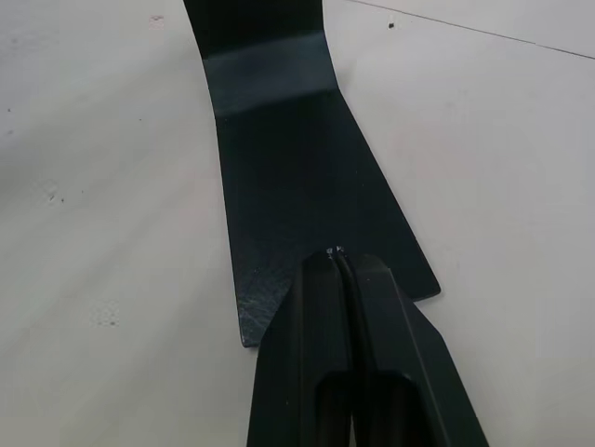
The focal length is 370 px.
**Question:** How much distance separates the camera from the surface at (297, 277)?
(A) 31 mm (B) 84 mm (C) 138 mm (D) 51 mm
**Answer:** B

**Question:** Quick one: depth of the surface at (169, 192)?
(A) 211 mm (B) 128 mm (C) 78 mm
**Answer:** B

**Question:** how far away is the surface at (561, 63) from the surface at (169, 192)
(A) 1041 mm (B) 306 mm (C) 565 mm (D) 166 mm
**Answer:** D

